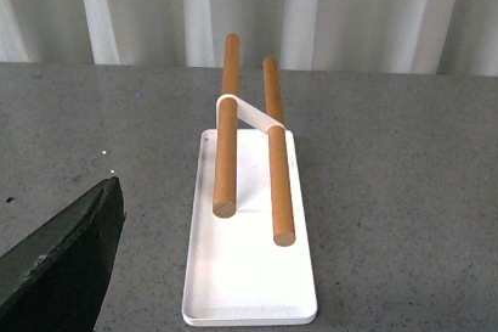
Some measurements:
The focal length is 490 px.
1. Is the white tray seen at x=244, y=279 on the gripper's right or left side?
Left.
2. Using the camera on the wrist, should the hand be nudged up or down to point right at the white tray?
Down.
